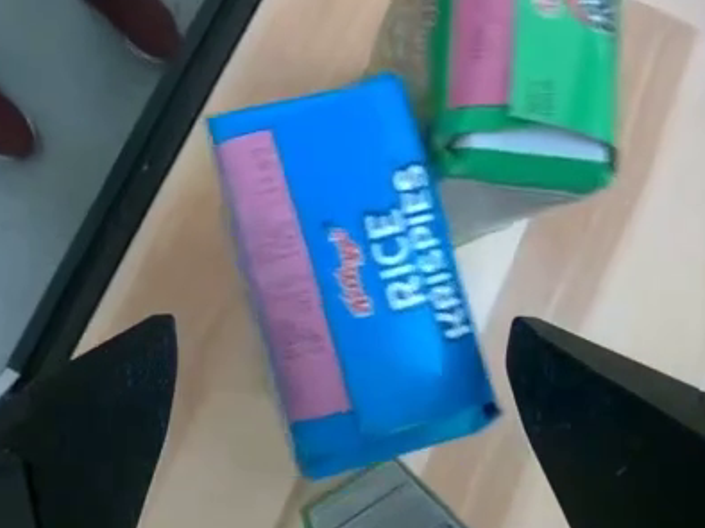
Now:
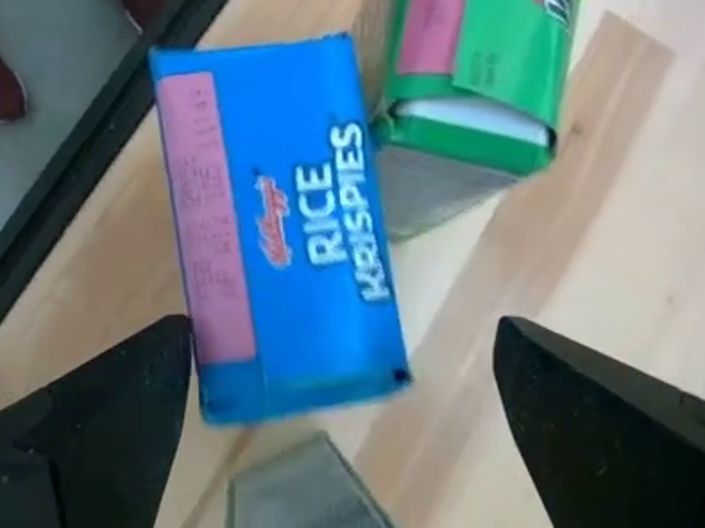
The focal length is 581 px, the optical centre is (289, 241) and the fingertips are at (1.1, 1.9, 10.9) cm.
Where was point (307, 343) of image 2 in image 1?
[397, 389]
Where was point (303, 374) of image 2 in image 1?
[397, 421]
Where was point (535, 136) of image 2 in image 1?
[595, 155]
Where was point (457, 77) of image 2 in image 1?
[514, 108]
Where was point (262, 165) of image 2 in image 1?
[332, 218]
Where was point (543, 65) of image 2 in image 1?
[595, 84]
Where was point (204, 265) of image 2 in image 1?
[288, 324]
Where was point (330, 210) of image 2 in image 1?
[403, 254]
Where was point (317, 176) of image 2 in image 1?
[387, 222]
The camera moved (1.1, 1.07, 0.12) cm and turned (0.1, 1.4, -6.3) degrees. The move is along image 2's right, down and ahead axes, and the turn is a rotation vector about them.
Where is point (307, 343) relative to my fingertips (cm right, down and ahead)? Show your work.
Same point in image 1: (397, 389)
Lens distortion: small
Corrected for the turn = (397, 389) rotated by (-0.1, -1.4, 6.3) degrees = (366, 400)
Shift in x = 366 - 307 = 59 px
Pixels from centre = 366 - 289 = 77 px
Depth = (focal length * move right - pixels from centre * move ahead) / shift = (581 * 1.1 - 77 * 0.12) / 59 = (639.1 - 9.24) / 59 = 629.86 / 59 = 10.7 cm
Right of the camera = (x - centre x) * depth / focal length = (307 - 289) * 10.7 / 581 = 0.3 cm
Down from the camera = (y - centre y) * depth / focal length = (343 - 241) * 10.7 / 581 = 1.9 cm
From the fingertips = (right, down, depth) - fingertips = (0.3, 1.9, 10.7) - (1.1, 1.9, 10.9) = (-0.8, 0.0, -0.2) cm
Between the fingers? yes
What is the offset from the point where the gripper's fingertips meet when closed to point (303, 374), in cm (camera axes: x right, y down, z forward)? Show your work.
Same point in image 1: (397, 421)
Lens distortion: small
Corrected for the turn = (397, 421) rotated by (-0.1, -1.4, 6.3) degrees = (362, 431)
Shift in x = 362 - 303 = 59 px
Pixels from centre = 362 - 289 = 73 px
Depth = (focal length * move right - pixels from centre * move ahead) / shift = (581 * 1.1 - 73 * 0.12) / 59 = (639.1 - 8.76) / 59 = 630.34 / 59 = 10.7 cm
Right of the camera = (x - centre x) * depth / focal length = (303 - 289) * 10.7 / 581 = 0.3 cm
Down from the camera = (y - centre y) * depth / focal length = (374 - 241) * 10.7 / 581 = 2.4 cm
From the fingertips = (right, down, depth) - fingertips = (0.3, 2.4, 10.7) - (1.1, 1.9, 10.9) = (-0.8, 0.5, -0.2) cm
Between the fingers? yes
